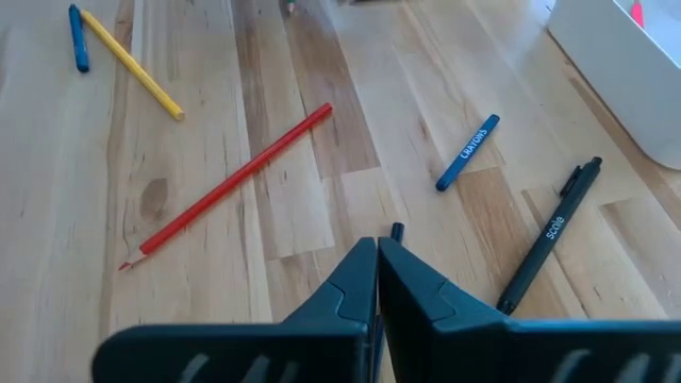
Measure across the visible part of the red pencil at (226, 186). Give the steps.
True size ≈ 17.3 cm
Edge pixels: (120, 269), (330, 106)
Apparent size = √((330 - 120)² + (269 - 106)²) = 266 px
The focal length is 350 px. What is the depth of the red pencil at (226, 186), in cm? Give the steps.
Distance from the camera = focal length × true size / apparent size = 350 × 17.3 / 266 = 22.8 cm
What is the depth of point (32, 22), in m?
0.301
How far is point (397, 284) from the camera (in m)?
0.079
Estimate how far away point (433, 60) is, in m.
0.293
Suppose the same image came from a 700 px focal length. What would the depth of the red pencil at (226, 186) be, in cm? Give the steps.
Distance from the camera = focal length × true size / apparent size = 700 × 17.3 / 266 = 45.5 cm
